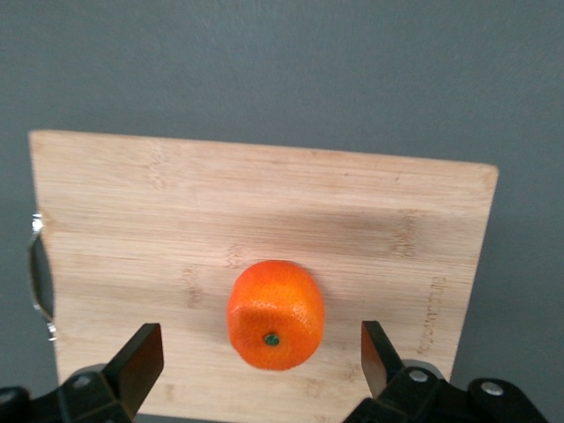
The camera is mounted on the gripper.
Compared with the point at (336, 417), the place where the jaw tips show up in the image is higher.
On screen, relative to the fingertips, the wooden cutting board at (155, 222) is higher.
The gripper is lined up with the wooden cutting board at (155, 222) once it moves 8.6 cm to the left and 4.9 cm up.
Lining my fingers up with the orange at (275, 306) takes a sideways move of 0.5 cm to the right.
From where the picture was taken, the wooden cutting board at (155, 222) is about 25.5 cm away.
